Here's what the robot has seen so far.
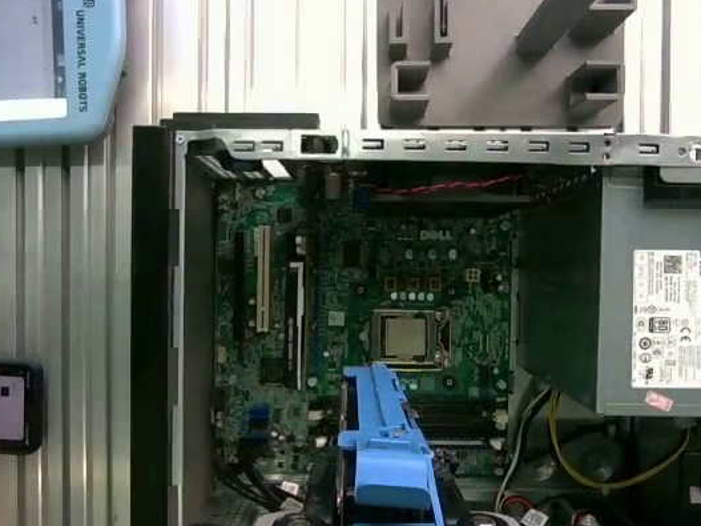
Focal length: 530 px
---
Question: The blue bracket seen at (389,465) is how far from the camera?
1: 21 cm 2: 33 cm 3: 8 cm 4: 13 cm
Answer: 4

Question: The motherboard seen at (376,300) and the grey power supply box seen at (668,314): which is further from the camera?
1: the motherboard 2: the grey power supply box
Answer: 1

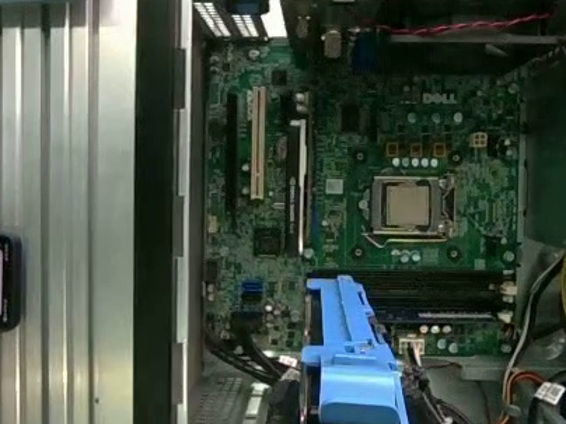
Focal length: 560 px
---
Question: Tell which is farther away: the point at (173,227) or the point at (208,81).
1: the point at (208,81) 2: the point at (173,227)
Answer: 1

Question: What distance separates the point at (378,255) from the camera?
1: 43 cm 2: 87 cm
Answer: 1

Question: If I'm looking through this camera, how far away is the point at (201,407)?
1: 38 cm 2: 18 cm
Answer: 1

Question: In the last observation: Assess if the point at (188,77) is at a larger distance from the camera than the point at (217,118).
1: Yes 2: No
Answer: 2

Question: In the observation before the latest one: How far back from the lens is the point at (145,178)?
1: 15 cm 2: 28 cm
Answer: 2

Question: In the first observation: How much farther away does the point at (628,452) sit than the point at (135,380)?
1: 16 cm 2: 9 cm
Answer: 1

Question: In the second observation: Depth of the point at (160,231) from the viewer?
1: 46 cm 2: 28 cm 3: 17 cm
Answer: 2

